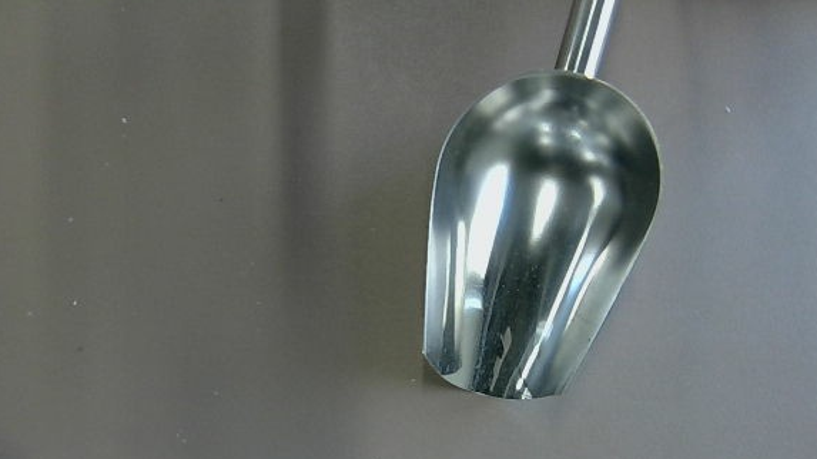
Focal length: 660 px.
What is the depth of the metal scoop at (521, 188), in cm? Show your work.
Actual span ≈ 9.8 cm
Edges: (435, 178), (657, 205)
Apparent span = √((657 − 435)² + (205 − 178)²) = 224 px
Distance = focal length × actual span ÷ apparent span = 660 × 9.8 ÷ 224 = 28.9 cm
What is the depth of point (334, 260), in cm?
32.9
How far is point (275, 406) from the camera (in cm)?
32.8
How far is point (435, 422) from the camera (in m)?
0.325
